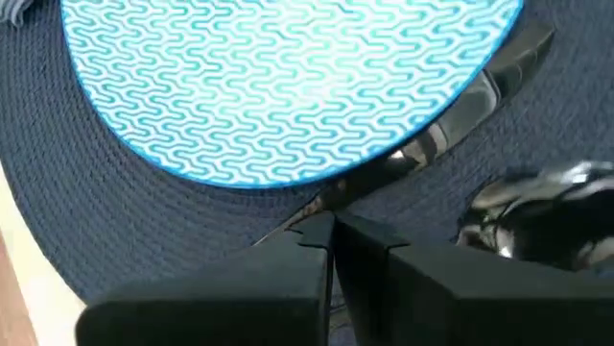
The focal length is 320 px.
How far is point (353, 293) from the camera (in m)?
0.082
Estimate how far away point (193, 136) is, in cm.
14.2
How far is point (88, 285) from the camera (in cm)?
17.8
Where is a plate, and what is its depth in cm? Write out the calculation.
Pixel: (259, 92)
Edge pixels: (86, 94), (458, 94)
Size in pixels = 458 - 86 = 372 px
Actual size: about 16.6 cm
Distance = focal length * actual size / size in pixels = 320 * 16.6 / 372 = 14.3 cm
